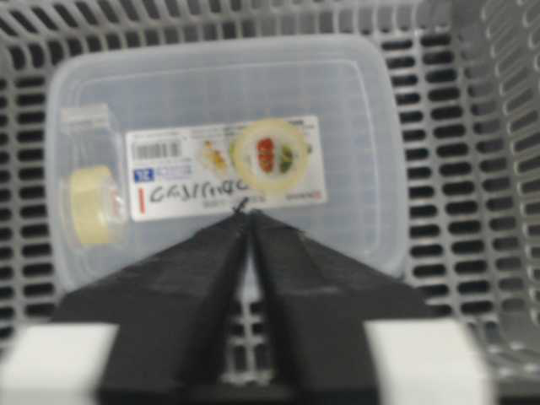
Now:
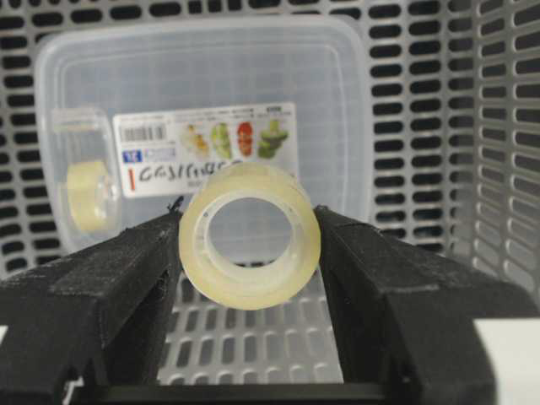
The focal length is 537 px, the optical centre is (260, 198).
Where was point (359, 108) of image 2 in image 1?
[385, 119]
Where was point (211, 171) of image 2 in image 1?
[229, 190]
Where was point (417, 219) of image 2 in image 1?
[455, 272]
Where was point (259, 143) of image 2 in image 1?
[281, 158]
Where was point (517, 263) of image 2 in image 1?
out of view
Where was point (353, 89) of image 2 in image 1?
[376, 100]
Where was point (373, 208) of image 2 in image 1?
[405, 260]
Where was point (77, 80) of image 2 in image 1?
[90, 99]
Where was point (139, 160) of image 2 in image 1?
[151, 179]
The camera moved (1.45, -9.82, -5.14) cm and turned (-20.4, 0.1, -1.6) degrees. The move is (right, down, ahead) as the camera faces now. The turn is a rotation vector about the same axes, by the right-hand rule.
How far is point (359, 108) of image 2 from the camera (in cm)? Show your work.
Same point in image 1: (385, 119)
Lens distortion: small
Corrected for the turn = (385, 119) rotated by (20.4, -0.1, 1.6) degrees = (405, -92)
Disparity in y = -92 − 108 = -200 px
Pixels from centre = -92 − 198 = -290 px
Depth = (focal length × move down − pixels from centre × move ahead) ÷ disparity = (537 × (-9.82) − (-290) × (-5.14)) ÷ (-200) = (-5273.34 − 1490.6) ÷ (-200) = -6763.94 ÷ (-200) = 33.8 cm
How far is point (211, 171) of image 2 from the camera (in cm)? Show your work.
Same point in image 1: (229, 190)
Lens distortion: small
Corrected for the turn = (229, 190) rotated by (20.4, -0.1, 1.6) degrees = (229, -12)
Disparity in y = -12 − 171 = -183 px
Pixels from centre = -12 − 198 = -210 px
Depth = (focal length × move down − pixels from centre × move ahead) ÷ disparity = (537 × (-9.82) − (-210) × (-5.14)) ÷ (-183) = (-5273.34 − 1079.4) ÷ (-183) = -6352.74 ÷ (-183) = 34.7 cm
